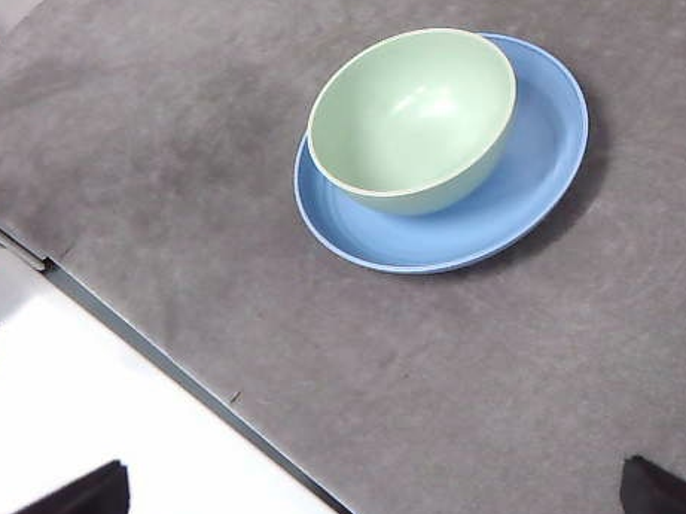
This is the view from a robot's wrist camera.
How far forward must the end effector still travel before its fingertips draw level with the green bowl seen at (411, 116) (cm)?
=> 39.3 cm
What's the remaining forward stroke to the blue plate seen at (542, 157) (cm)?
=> 34.0 cm
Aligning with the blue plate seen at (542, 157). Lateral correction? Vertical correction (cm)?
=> 10.8 cm right, 1.2 cm up
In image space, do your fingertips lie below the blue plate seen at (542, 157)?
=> Yes
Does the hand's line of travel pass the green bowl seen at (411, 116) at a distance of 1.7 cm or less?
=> No
